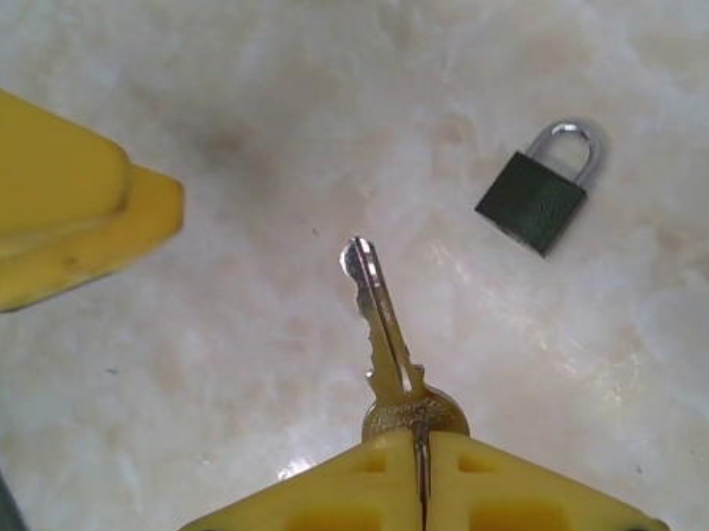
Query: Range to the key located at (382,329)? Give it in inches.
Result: 3.8
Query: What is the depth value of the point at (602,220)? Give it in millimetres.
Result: 218
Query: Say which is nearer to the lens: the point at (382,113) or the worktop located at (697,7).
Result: worktop located at (697,7)
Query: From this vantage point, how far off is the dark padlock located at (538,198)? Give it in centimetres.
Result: 21.8
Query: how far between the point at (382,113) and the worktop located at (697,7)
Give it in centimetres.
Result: 13.3
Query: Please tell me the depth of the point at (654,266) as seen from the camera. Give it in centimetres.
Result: 20.7
